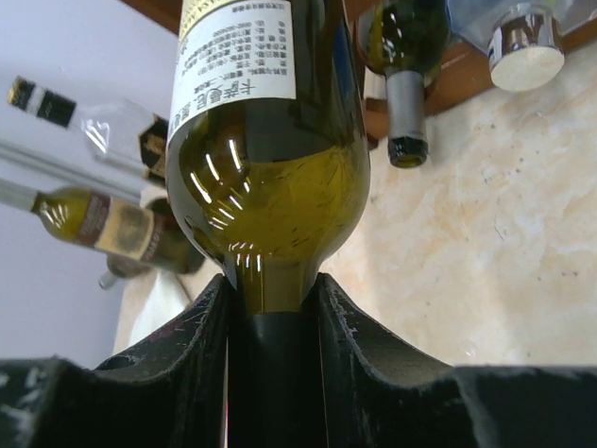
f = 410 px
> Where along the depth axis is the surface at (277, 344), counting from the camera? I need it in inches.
4.2in.
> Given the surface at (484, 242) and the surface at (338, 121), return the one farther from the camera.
The surface at (484, 242).
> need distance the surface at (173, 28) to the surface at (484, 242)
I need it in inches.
9.9in.
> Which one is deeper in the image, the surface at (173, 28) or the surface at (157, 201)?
The surface at (157, 201).
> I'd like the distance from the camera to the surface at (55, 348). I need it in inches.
29.5in.
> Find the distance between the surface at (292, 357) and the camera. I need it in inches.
3.0in.
